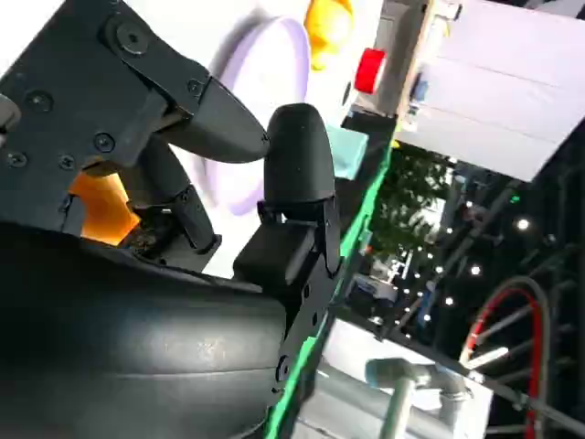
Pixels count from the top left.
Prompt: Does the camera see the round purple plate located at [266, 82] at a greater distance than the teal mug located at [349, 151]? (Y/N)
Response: N

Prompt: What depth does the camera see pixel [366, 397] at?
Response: ~169.6 cm

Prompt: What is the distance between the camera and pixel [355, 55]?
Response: ~71.6 cm

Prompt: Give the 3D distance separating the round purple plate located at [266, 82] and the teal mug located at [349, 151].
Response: ~22.3 cm

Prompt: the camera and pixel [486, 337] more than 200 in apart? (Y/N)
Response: N

